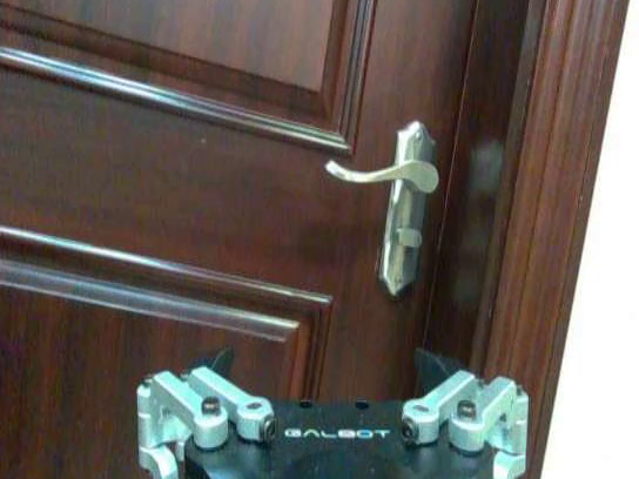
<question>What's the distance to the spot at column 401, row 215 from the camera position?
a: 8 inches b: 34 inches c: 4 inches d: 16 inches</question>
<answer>d: 16 inches</answer>
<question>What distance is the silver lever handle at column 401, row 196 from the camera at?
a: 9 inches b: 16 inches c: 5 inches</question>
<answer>b: 16 inches</answer>
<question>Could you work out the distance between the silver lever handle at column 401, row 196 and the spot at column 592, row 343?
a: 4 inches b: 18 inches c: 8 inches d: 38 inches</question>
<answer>c: 8 inches</answer>
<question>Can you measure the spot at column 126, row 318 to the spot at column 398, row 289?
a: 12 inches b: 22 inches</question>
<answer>a: 12 inches</answer>
